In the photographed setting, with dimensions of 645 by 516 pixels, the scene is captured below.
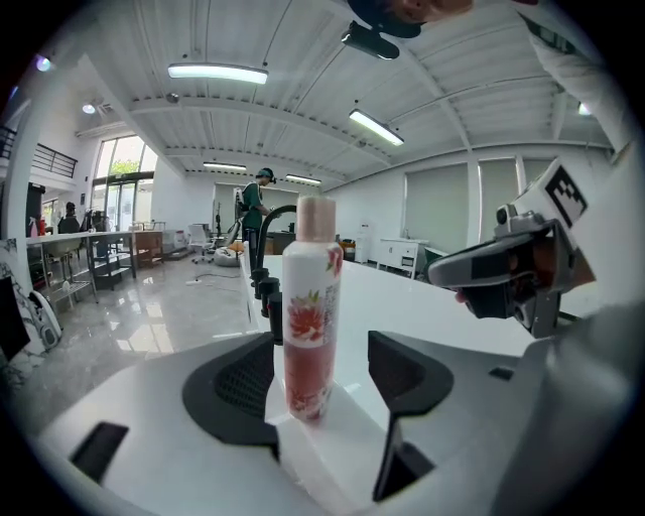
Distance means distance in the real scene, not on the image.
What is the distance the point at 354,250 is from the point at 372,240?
0.673 meters

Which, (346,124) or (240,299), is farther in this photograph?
(346,124)

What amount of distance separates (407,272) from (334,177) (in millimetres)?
3921

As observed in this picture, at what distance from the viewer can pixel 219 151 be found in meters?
3.258

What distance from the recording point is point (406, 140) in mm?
2641

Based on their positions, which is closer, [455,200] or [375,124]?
[375,124]

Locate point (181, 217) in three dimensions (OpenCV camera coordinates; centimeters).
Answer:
(-487.5, -142.7, 416.6)

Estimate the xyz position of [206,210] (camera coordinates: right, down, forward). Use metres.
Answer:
(-4.078, -1.700, 4.557)

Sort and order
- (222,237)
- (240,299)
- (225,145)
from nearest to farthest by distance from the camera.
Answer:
(240,299) → (225,145) → (222,237)

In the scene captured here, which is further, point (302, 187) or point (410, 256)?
point (302, 187)

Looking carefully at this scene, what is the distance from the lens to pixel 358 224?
203.29 inches

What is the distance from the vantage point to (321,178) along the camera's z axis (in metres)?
5.193

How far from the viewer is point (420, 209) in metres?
3.394

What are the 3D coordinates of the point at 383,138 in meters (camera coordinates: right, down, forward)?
(1.425, -2.690, 2.763)

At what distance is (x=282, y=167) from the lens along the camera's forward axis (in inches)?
170.52

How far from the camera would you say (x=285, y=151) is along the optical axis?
368.9cm

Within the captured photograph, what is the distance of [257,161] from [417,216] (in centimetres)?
471.2

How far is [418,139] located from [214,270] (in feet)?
17.105

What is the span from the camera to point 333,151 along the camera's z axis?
3609mm

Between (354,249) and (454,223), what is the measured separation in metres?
2.945

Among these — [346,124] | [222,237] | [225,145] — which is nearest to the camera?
[346,124]

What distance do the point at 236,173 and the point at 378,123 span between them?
5054 millimetres

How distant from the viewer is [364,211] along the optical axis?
16.050ft
